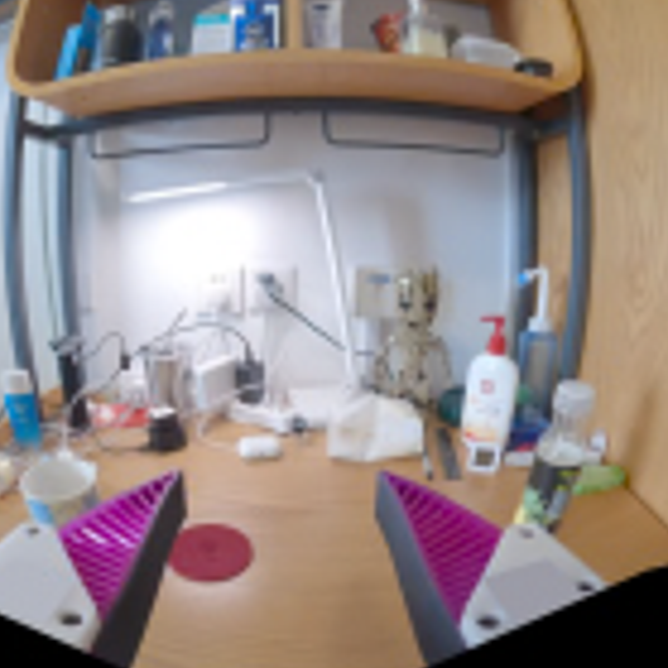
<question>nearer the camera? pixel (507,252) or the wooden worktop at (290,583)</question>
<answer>The wooden worktop at (290,583)</answer>
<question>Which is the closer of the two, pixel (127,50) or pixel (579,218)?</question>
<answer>Pixel (127,50)</answer>
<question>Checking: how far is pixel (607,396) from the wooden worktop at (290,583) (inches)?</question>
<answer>19.6 inches</answer>
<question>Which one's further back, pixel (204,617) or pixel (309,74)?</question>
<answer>Pixel (309,74)</answer>
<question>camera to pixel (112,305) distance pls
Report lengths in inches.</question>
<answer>28.5 inches</answer>
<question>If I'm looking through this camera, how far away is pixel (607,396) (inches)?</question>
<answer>20.4 inches</answer>
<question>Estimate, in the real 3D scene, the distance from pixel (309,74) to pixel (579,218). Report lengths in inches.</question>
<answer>17.2 inches</answer>
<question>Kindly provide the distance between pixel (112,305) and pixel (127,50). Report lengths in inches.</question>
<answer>18.7 inches</answer>
